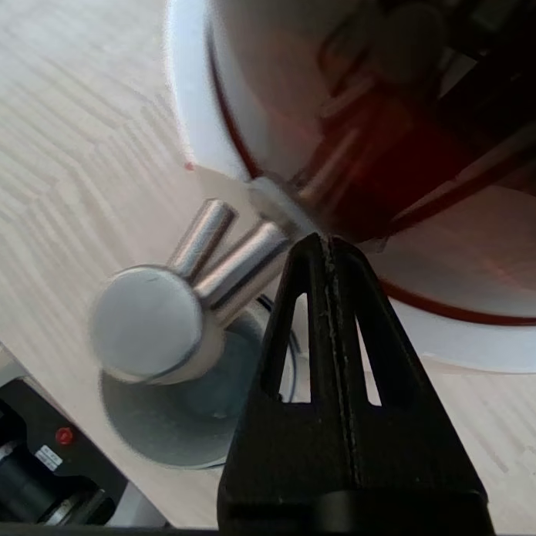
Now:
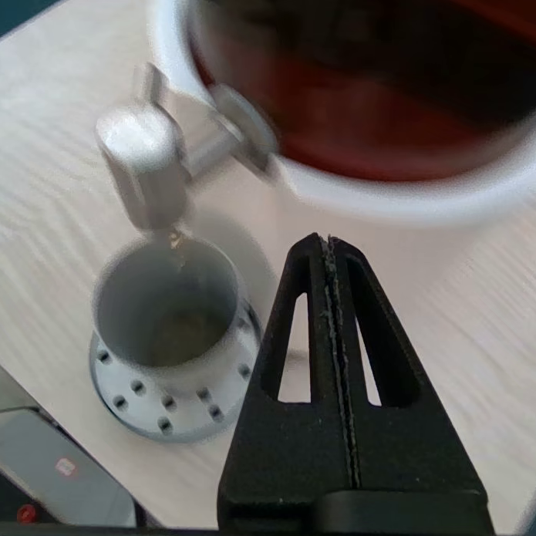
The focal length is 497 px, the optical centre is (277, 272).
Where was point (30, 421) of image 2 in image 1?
hidden
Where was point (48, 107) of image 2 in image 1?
[59, 48]
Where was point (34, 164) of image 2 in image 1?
[44, 122]
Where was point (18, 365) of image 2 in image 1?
[35, 360]
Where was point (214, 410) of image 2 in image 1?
hidden
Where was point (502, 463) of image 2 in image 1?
out of view
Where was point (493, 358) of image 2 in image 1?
out of view
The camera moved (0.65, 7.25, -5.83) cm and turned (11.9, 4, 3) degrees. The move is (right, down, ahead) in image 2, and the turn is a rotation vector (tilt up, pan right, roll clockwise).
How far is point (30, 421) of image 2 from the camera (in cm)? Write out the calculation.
Same point in image 1: hidden, so can't triangulate
Depth by eye ≈ 86.7 cm
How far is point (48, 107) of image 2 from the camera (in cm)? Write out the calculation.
Same point in image 1: (59, 48)
Lens distortion: small
With the camera's turn undone = (59, 48) rotated by (-11.9, -4, -3) degrees = (24, 170)
Parallax in y = 170 - 107 = 63 px
Pixels from centre = 170 - 272 = -102 px
Depth = (focal length · move down - pixels from centre · move ahead) / parallax = (497 · 7.25 - (-102) · (-5.83)) / 63 = (3603.25 - 594.66) / 63 = 3008.59 / 63 = 47.8 cm
